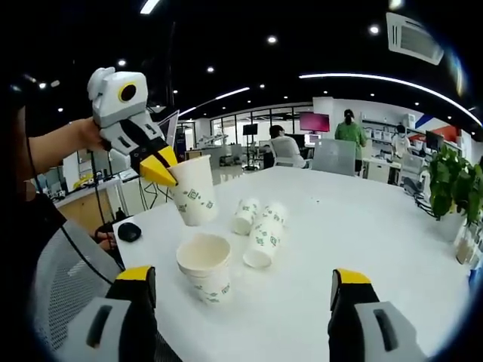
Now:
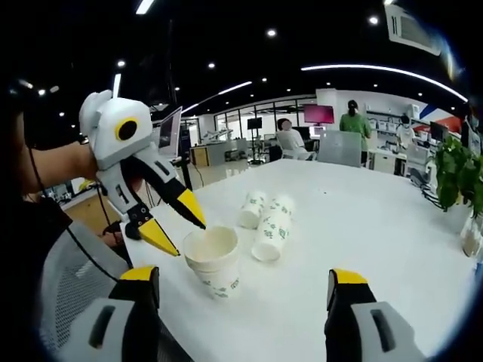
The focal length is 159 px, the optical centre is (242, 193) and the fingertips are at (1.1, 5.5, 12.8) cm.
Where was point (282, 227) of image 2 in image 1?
[273, 235]
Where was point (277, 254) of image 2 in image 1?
[268, 261]
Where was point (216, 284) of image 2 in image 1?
[208, 289]
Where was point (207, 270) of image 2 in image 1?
[198, 275]
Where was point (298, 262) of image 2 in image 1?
[289, 269]
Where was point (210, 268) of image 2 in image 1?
[202, 274]
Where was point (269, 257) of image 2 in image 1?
[260, 264]
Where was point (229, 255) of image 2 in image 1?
[220, 260]
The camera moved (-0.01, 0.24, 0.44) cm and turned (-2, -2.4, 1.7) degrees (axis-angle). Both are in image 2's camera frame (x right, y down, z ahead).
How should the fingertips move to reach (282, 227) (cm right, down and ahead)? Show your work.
In image 1: (273, 235)
Lens distortion: small
With the camera's turn undone = (273, 235) rotated by (2, 2.4, -1.7) degrees = (281, 228)
Shift in x = 281 - 282 = -1 px, too small to triangulate
Estimated depth ~ 28.1 cm
Right of the camera ~ 7.2 cm
Down from the camera ~ 6.3 cm
From the fingertips = (right, down, depth) - fingertips = (7.2, 6.3, 28.1) - (1.1, 5.5, 12.8) = (6.1, 0.8, 15.3) cm
Is that point where the fingertips would close? no
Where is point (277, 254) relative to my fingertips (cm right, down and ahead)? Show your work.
In image 1: (268, 261)
Lens distortion: small
With the camera's turn undone = (268, 261) rotated by (2, 2.4, -1.7) degrees = (276, 254)
Shift in x = 276 - 277 = -1 px, too small to triangulate
Estimated depth ~ 25.3 cm
Right of the camera ~ 5.9 cm
Down from the camera ~ 10.4 cm
From the fingertips = (right, down, depth) - fingertips = (5.9, 10.4, 25.3) - (1.1, 5.5, 12.8) = (4.8, 4.9, 12.5) cm
Is that point where the fingertips would close? no
